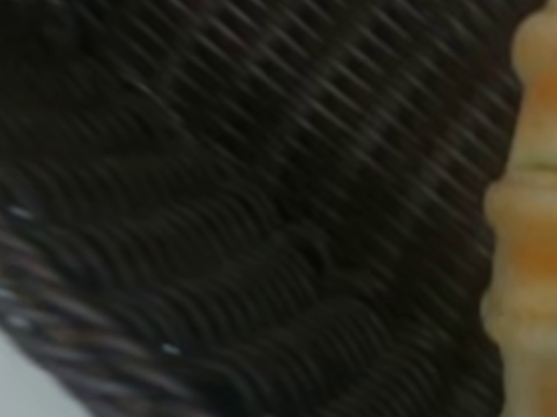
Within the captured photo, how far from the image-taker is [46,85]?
26.1 cm

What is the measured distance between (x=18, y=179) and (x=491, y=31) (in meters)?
0.13

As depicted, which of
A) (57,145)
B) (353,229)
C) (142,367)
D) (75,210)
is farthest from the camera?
(353,229)

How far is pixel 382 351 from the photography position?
23.9 centimetres

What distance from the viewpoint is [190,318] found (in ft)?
0.66

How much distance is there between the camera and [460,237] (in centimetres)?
25.1

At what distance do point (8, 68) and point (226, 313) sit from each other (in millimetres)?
91

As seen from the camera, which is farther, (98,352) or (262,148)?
(262,148)

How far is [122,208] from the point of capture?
0.739 ft

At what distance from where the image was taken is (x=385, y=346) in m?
0.24

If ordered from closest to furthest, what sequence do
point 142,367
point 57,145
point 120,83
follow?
point 142,367 < point 57,145 < point 120,83

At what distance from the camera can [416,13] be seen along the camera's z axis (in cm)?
26.6

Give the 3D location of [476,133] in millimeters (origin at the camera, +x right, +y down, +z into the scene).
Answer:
(51, -20, 255)

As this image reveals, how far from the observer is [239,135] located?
27.5 centimetres

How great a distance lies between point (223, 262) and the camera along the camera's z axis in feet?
0.76

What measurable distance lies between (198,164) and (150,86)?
3.3 cm

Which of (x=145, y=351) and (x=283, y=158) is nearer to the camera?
(x=145, y=351)

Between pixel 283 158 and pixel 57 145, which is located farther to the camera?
pixel 283 158

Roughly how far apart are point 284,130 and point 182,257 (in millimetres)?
63

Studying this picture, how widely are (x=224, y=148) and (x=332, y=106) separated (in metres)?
0.03

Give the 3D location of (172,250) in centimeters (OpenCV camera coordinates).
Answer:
(-2.3, 0.9, 22.1)

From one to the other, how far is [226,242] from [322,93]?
0.06 metres

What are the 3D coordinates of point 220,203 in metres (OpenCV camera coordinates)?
(-0.015, -0.001, 0.256)
